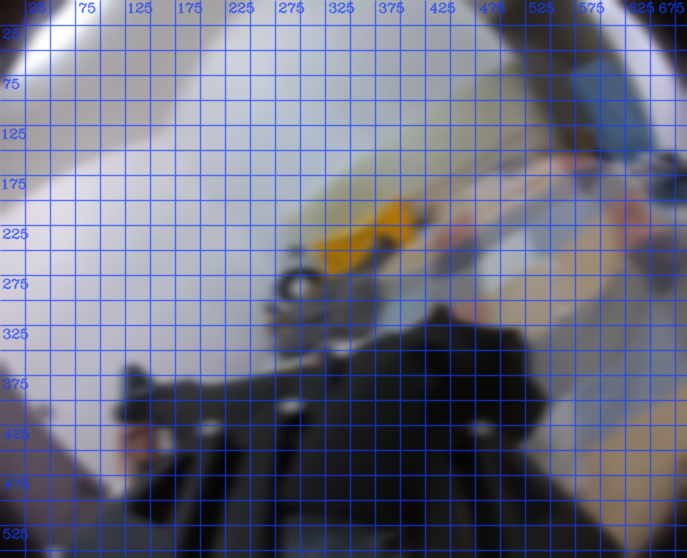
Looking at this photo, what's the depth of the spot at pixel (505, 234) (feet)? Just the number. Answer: 2.3
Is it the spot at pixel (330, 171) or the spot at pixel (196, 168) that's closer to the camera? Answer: spot at pixel (330, 171)
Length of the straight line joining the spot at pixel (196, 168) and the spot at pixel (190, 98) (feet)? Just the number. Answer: 2.0
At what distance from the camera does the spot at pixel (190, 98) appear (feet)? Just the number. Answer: 4.8
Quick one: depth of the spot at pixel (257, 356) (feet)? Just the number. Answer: 5.8
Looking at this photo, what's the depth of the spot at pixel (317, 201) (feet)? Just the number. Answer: 5.2
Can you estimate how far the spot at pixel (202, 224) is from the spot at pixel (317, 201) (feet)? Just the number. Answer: 3.1
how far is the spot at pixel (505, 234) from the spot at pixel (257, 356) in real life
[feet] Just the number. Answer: 5.5
